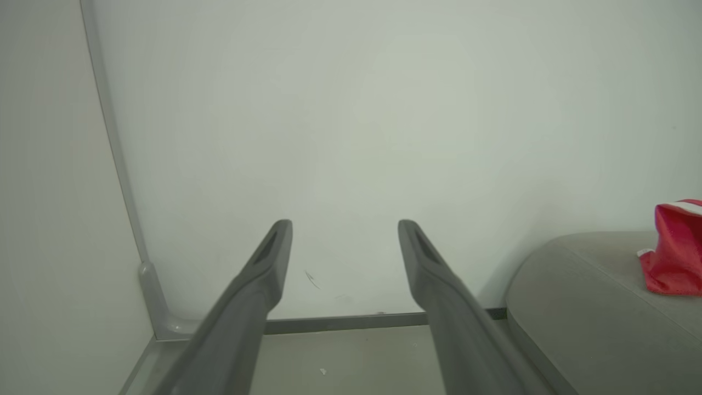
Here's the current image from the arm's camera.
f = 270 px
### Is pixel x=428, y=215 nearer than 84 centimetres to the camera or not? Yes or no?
yes

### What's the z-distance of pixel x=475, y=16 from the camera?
45.1 centimetres

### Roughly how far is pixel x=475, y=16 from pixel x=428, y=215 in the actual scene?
38.9 centimetres

